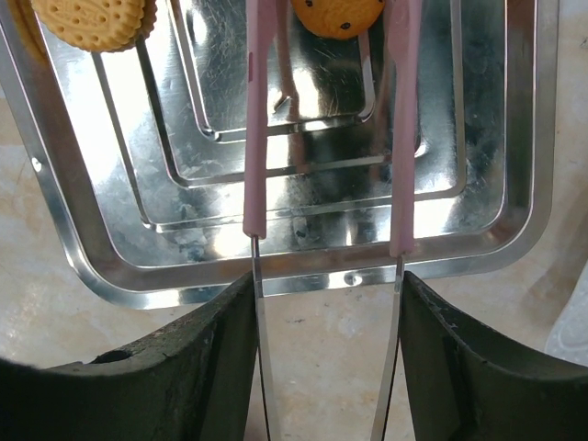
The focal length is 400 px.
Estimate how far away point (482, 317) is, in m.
0.237
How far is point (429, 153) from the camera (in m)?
0.205
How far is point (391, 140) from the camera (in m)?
0.204
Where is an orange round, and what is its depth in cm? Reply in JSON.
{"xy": [336, 18], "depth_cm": 18.0}
